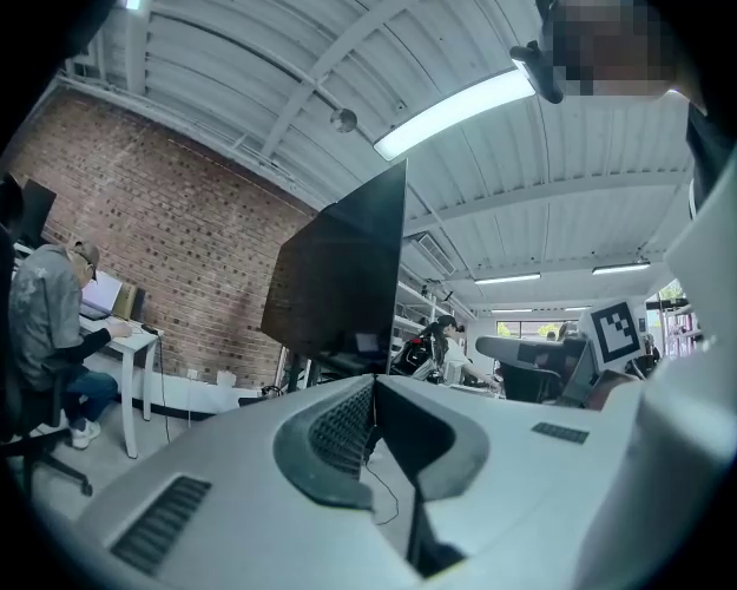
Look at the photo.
Work out how far the point at 275,361 is from the camera's viewpoint. Answer: About 5.4 ft.
Determine whether the point at 495,280 is located at a distance greater than 20 ft from the camera. Answer: Nope.
quick check: the point at 473,312 or the point at 467,156 closer to cam? Answer: The point at 467,156.
Of the point at 501,296 and the point at 209,341, which lies nearer to the camera? Answer: The point at 209,341.
Roughly how far is the point at 473,312 from the point at 342,153 in the actual scene? Answer: About 16.8 ft.
the depth at the point at 342,153? Answer: About 5.2 ft.
